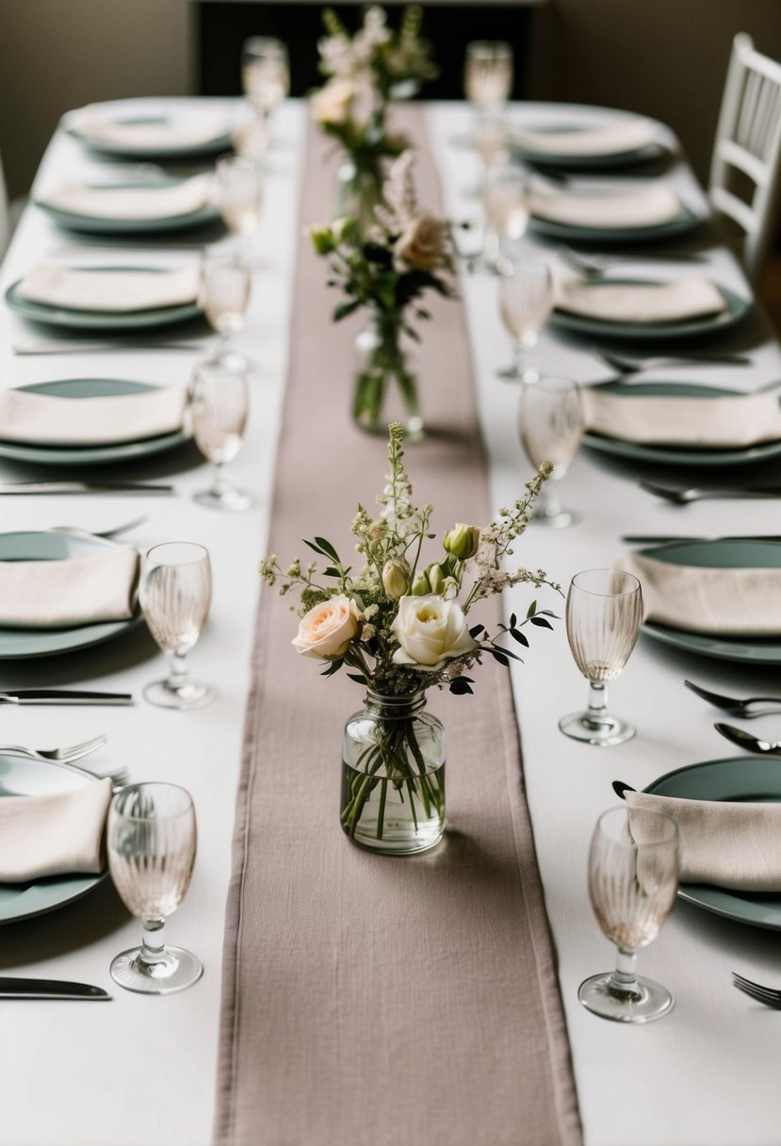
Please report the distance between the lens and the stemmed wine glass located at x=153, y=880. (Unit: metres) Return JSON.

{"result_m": 1.58}

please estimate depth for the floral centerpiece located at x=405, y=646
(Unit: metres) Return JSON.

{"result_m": 1.65}

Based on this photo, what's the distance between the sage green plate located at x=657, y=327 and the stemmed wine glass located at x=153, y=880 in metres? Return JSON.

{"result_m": 1.49}

